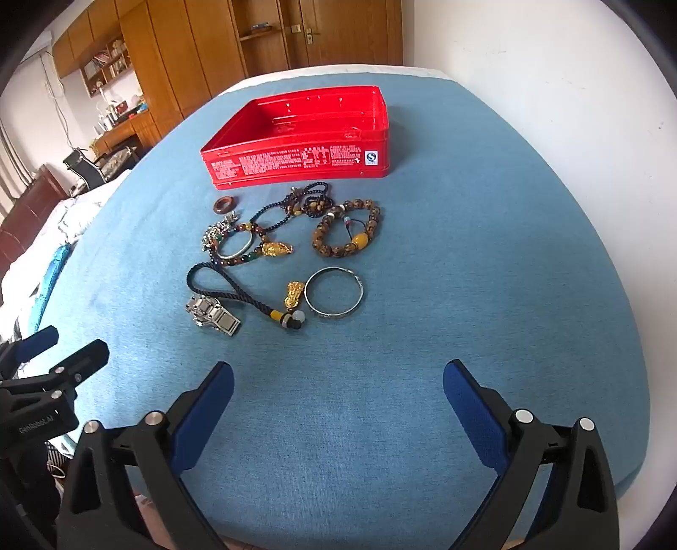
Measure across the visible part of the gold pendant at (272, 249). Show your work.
Actual size ≈ 3.0 cm
Edge pixels: (262, 249), (293, 249)
Size in the image = 293 - 262 = 31 px
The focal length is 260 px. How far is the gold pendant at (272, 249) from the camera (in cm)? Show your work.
Depth = focal length × actual size / size in the image = 260 × 3.0 / 31 = 25.2 cm
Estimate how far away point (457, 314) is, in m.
0.192
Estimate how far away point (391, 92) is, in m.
0.532
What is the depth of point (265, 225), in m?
0.268
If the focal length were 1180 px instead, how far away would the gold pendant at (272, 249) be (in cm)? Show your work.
Depth = focal length × actual size / size in the image = 1180 × 3.0 / 31 = 114.2 cm
